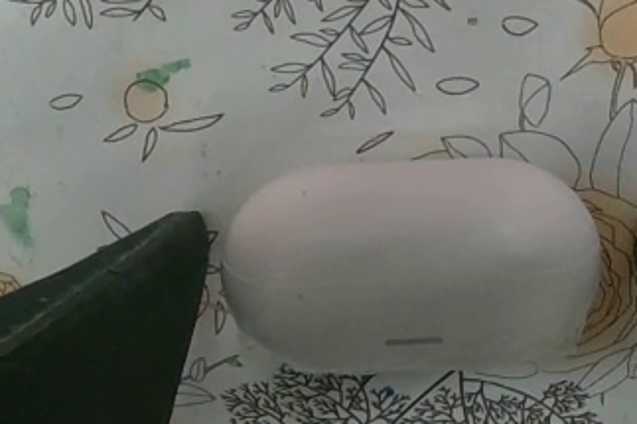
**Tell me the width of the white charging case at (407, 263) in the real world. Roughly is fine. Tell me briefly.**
About 38 mm, judging by the image.

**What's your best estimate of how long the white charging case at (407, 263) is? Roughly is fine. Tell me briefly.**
It comes to about 66 mm.

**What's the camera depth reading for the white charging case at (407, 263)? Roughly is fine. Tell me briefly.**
The depth is 130 mm.

